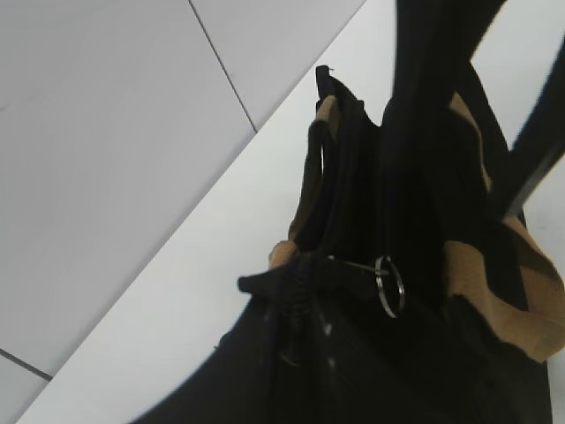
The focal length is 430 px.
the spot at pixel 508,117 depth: 43.2 centimetres
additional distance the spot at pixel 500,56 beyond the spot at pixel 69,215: 8.4 centimetres
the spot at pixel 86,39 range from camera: 34.3 centimetres
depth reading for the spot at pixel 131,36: 37.2 centimetres
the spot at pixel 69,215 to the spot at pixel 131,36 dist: 17.1 centimetres
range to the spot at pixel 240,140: 54.7 centimetres
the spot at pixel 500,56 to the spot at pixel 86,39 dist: 42.3 centimetres
